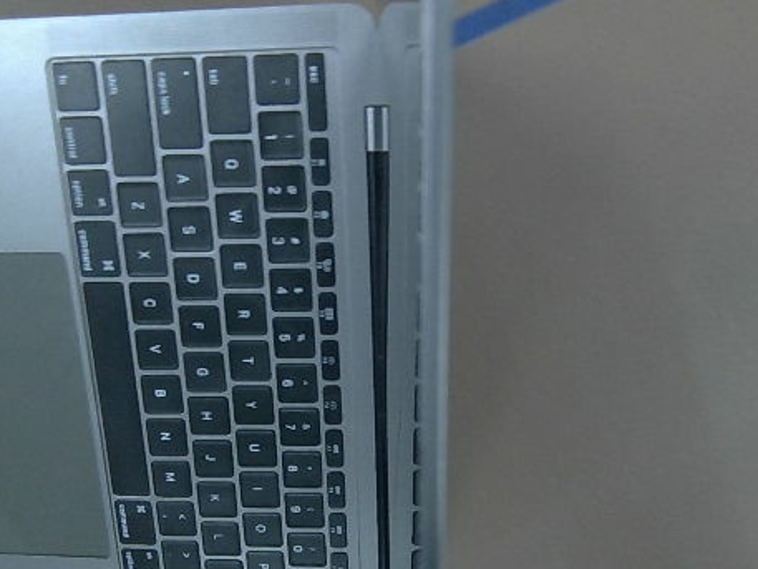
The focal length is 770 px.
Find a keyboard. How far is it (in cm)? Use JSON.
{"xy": [196, 155], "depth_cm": 25.6}
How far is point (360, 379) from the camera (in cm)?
27.5
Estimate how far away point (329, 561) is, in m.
0.306
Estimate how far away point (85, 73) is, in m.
0.252
